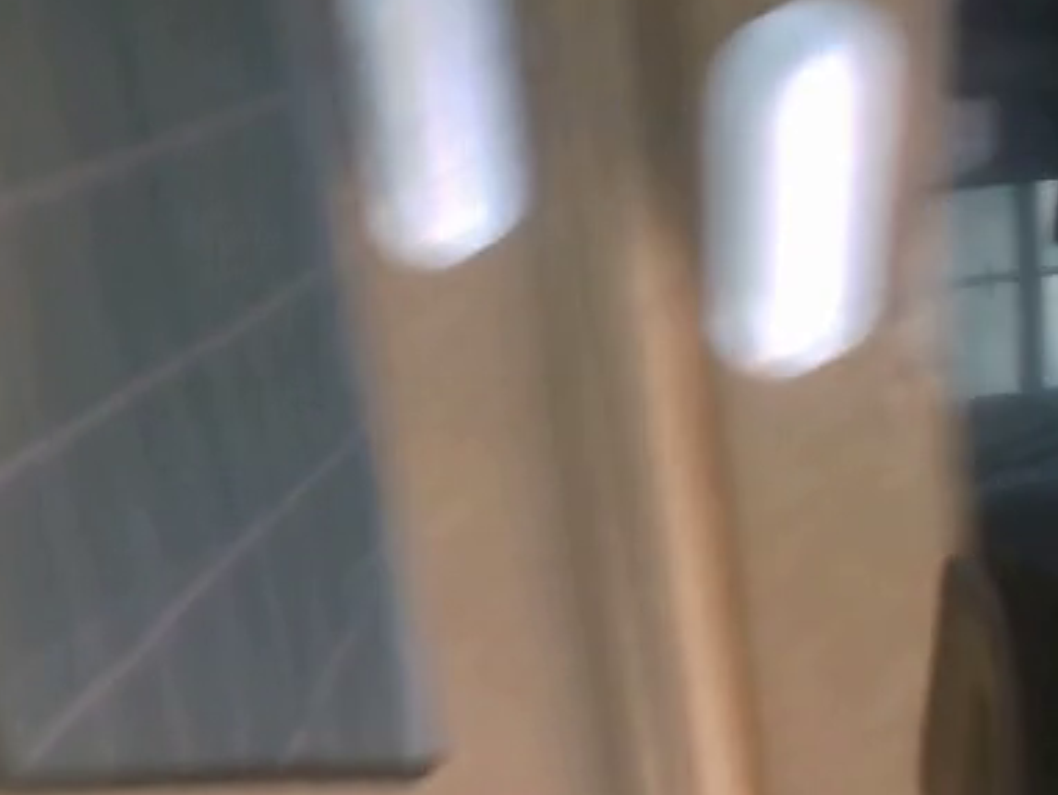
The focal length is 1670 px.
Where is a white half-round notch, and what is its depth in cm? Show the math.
Location: (807, 81)
Edges: (707, 177), (892, 190)
Size in pixels = √((892 - 707)² + (190 - 177)²) = 185 px
Real size ≈ 2.1 cm
Depth = focal length × real size / size in pixels = 1670 × 2.1 / 185 = 19.0 cm
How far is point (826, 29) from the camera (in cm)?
18.3
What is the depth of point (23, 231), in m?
0.23
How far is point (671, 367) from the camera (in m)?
0.20
